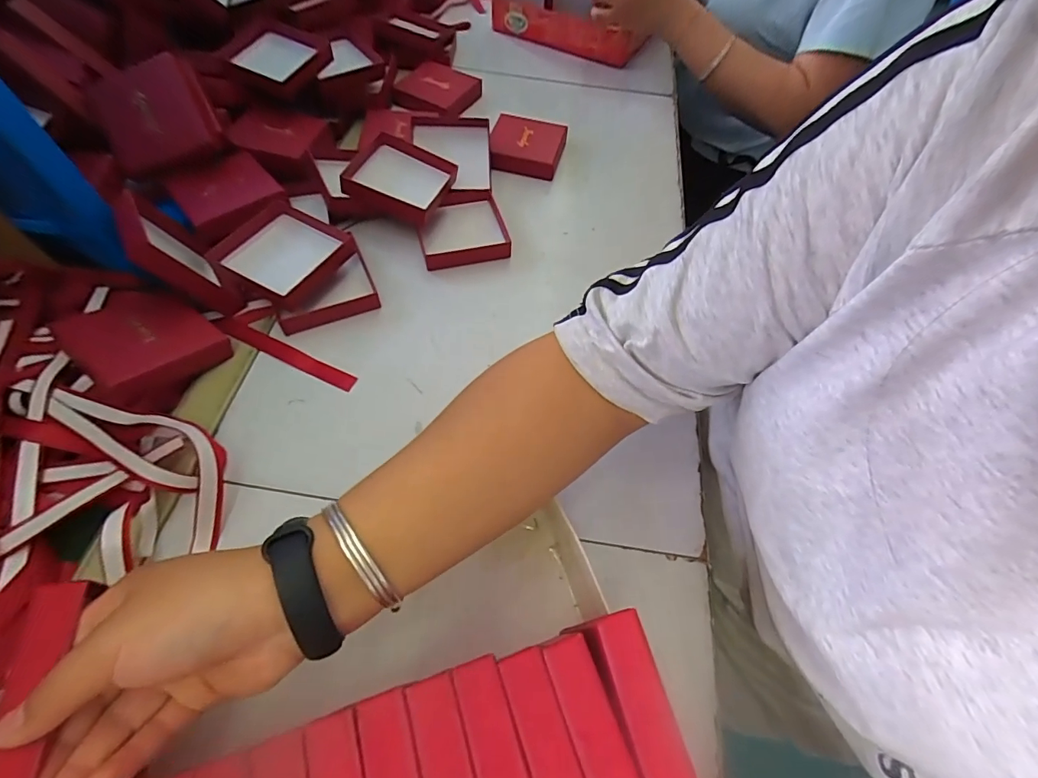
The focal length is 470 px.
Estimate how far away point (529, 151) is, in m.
0.56
